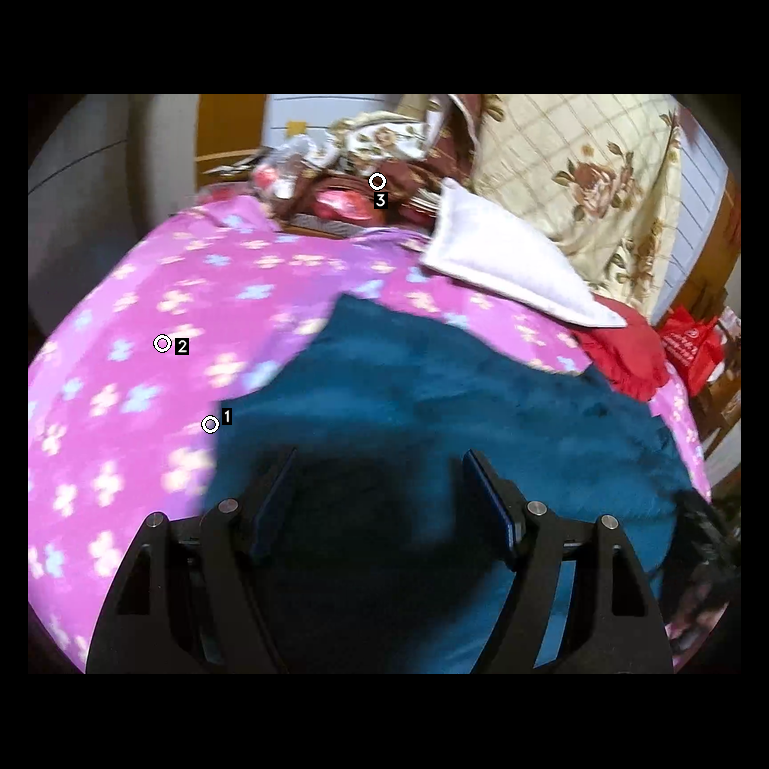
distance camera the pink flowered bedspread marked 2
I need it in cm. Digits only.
24.2
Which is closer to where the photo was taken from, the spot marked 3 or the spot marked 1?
spot marked 1
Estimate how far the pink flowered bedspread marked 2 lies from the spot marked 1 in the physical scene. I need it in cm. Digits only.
13.9
